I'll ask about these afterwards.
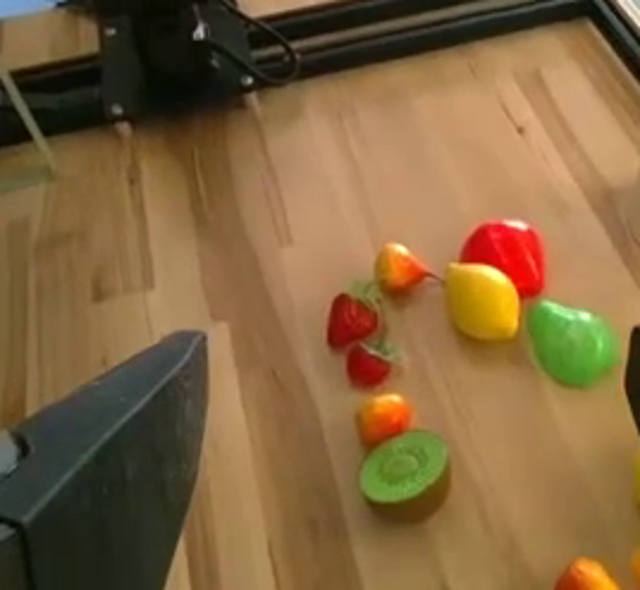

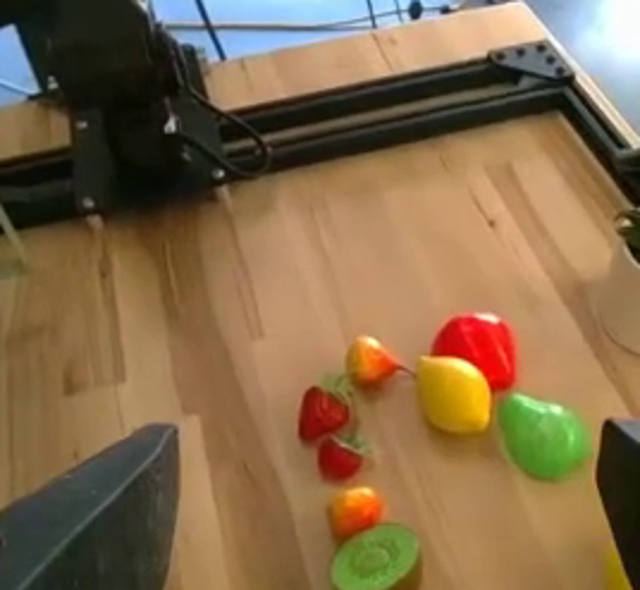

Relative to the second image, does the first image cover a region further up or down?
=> down
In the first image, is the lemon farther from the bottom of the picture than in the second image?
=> yes
